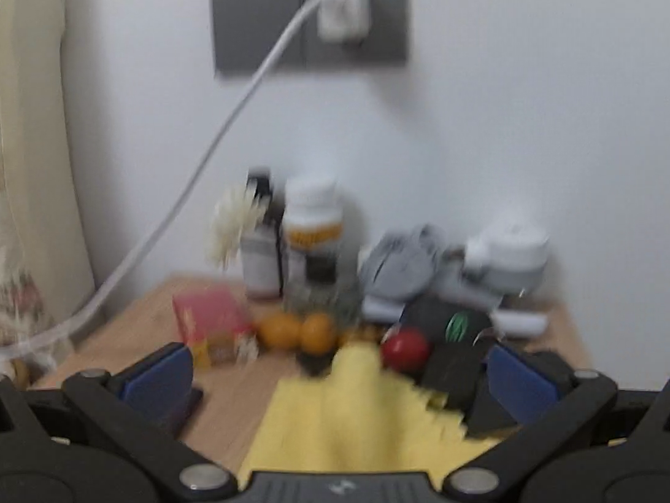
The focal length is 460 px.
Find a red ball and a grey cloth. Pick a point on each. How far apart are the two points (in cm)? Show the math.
Red ball: pixel (405, 347), depth ≈ 26.8 cm
Grey cloth: pixel (405, 264), depth ≈ 31.0 cm
Offset in the image plane ≈ 4.8 cm
Depth offset = 31.0 - 26.8 = 4.2 cm
Total distance = √(offset in the image plane² + depth offset²) = √(4.8² + 4.2²) = 6.4 cm
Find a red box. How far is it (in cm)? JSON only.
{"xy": [212, 323], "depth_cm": 30.8}
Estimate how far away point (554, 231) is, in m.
0.339
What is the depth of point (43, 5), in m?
0.331
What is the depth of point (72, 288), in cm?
41.6
